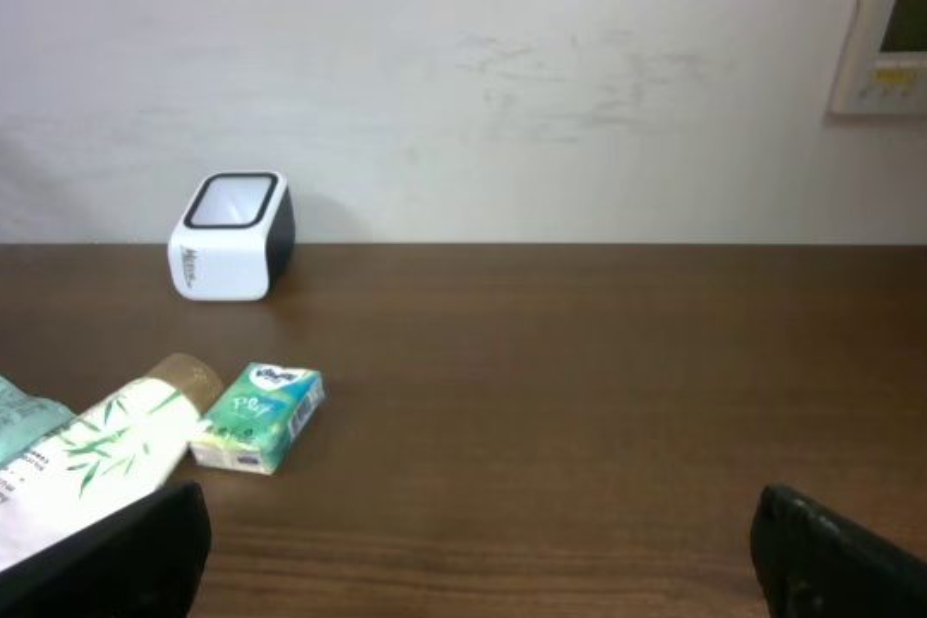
**The teal packet at x=14, y=418 sits on which side of the fingers, left or right?**
left

**Sideways adjustment for the small green tissue pack at x=251, y=426? Give it in m.**
left: 0.133

**how far is the teal packet at x=14, y=418 in front of gripper along the direction its pointing
Give it in m. Leave out the unit.**
0.171

**Along the approach axis only, how far from the fingertips to the small green tissue pack at x=251, y=426? Give it in m. Leave out the unit.**
0.193

